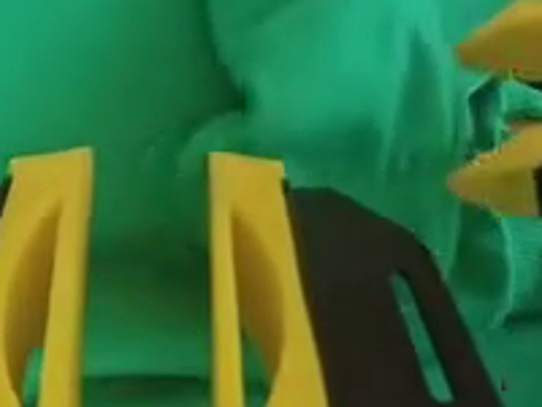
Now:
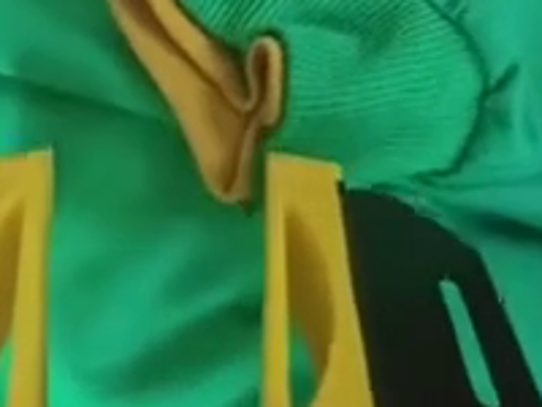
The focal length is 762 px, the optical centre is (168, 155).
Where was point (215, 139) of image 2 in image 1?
out of view
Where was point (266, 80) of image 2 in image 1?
out of view
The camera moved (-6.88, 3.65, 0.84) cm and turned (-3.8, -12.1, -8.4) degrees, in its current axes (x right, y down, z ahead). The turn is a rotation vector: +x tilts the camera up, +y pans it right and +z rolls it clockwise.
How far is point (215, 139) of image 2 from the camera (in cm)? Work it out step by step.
In image 1: out of view, so can't triangulate
Depth ≈ 18.6 cm
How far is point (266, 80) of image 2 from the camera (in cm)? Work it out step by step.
In image 1: out of view, so can't triangulate
Depth ≈ 18.0 cm
